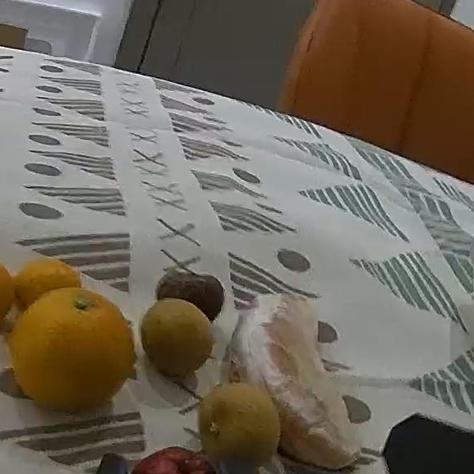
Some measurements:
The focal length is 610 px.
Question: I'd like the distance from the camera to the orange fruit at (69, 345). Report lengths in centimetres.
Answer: 17.4 cm

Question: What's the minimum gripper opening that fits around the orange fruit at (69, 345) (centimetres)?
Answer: 3.7 cm

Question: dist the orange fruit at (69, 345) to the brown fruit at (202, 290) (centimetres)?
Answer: 7.2 cm

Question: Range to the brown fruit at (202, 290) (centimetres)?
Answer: 23.1 cm

